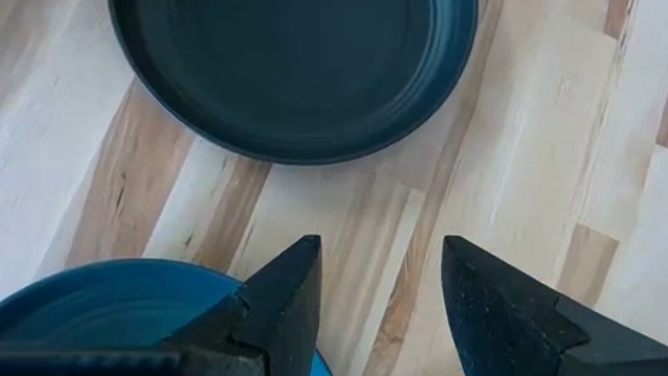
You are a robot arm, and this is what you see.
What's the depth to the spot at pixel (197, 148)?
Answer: 25.2 cm or so.
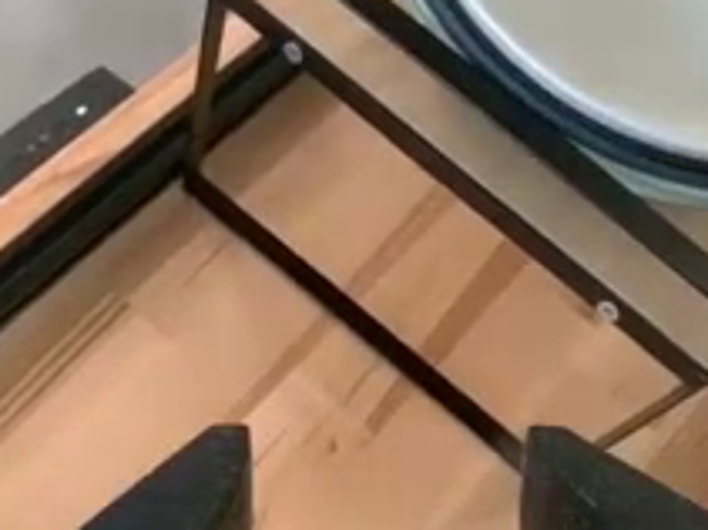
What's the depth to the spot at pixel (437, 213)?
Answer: 51.2 cm or so.
